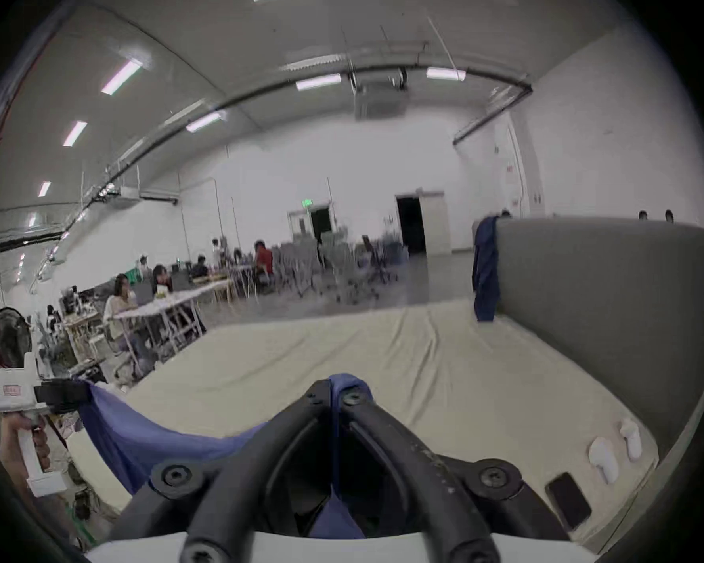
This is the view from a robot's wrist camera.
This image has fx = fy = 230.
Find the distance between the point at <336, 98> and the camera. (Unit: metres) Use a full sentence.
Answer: The camera sees the point at <336, 98> at a depth of 5.454 metres.
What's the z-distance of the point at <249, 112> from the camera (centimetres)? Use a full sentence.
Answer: In camera coordinates, the point at <249, 112> has a depth of 513.4 centimetres.
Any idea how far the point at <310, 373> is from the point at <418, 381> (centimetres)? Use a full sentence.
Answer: The distance from the point at <310, 373> to the point at <418, 381> is 42.8 centimetres.
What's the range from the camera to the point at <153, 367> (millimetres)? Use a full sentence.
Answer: The camera sees the point at <153, 367> at a depth of 1716 millimetres.
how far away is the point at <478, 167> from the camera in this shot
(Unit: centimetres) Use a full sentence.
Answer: The camera is separated from the point at <478, 167> by 650.3 centimetres.
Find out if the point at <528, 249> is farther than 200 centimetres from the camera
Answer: no
